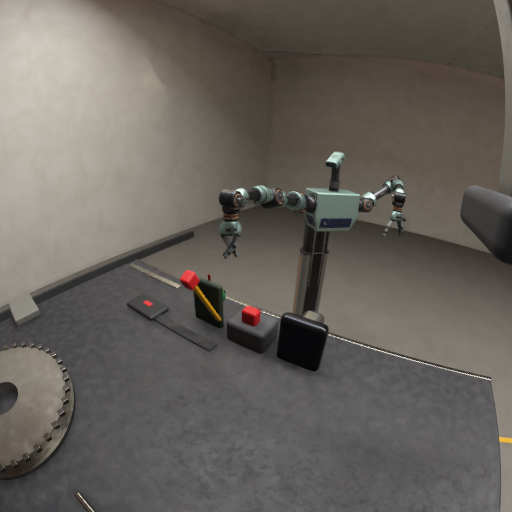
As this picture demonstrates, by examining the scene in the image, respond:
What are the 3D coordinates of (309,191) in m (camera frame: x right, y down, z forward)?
(0.327, -0.394, 1.544)

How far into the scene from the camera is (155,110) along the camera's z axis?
381.5 cm

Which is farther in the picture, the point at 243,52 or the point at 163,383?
the point at 243,52

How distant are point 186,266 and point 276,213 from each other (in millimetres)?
3709

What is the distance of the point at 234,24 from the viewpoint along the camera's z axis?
4057 mm

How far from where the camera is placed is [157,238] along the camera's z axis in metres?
4.699

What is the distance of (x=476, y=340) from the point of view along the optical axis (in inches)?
84.94

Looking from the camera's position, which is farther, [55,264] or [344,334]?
[55,264]

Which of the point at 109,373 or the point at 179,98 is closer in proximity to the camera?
the point at 109,373

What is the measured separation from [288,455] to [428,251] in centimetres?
550.0

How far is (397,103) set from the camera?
5.103 metres

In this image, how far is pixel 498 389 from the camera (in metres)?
1.473

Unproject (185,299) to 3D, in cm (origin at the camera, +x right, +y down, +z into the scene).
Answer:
(-41.3, 25.5, 148.1)

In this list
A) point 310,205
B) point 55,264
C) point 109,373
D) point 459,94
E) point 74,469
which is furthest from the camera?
point 459,94

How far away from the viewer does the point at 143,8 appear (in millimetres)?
2689

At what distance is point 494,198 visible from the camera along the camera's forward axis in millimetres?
299

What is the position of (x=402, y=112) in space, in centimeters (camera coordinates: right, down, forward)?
(365.4, -357.9, 512.8)

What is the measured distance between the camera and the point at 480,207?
1.147 feet

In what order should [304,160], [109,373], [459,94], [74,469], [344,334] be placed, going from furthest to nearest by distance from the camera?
1. [304,160]
2. [459,94]
3. [344,334]
4. [109,373]
5. [74,469]

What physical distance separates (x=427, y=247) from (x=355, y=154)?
300.3 centimetres

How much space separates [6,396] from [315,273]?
202.7 centimetres

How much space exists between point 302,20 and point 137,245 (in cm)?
554.0

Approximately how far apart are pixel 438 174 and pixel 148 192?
656.1cm
